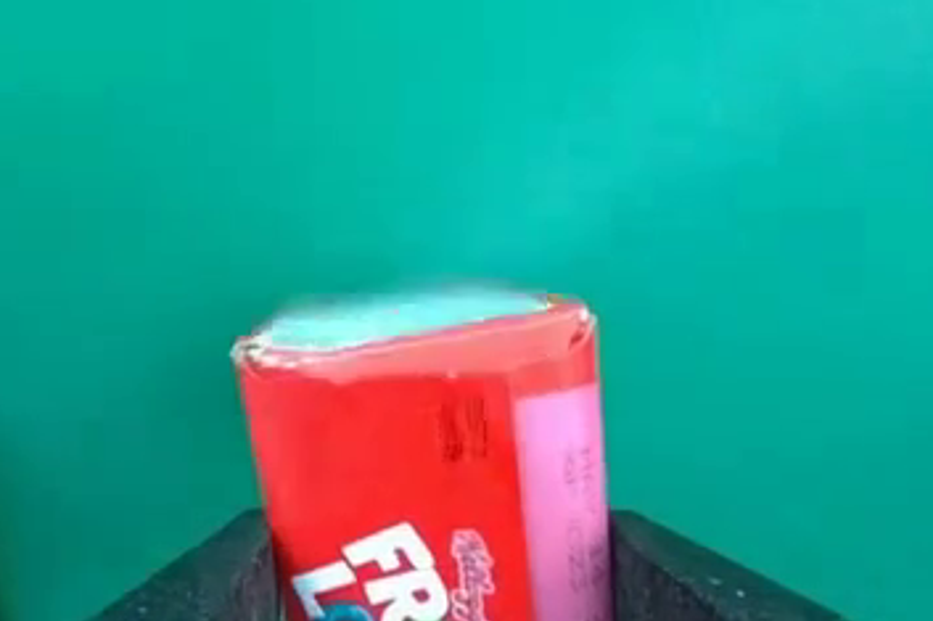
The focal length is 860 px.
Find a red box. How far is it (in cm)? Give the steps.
Pixel: (424, 416)
Endpoints: (288, 599), (606, 572)
Apparent size = √((606 − 288)² + (599 − 572)²) = 319 px
Physical size ≈ 3.6 cm
Depth = focal length × physical size ÷ apparent size = 860 × 3.6 ÷ 319 = 9.7 cm
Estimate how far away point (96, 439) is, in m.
0.251
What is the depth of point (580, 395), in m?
0.094
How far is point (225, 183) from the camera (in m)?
0.237
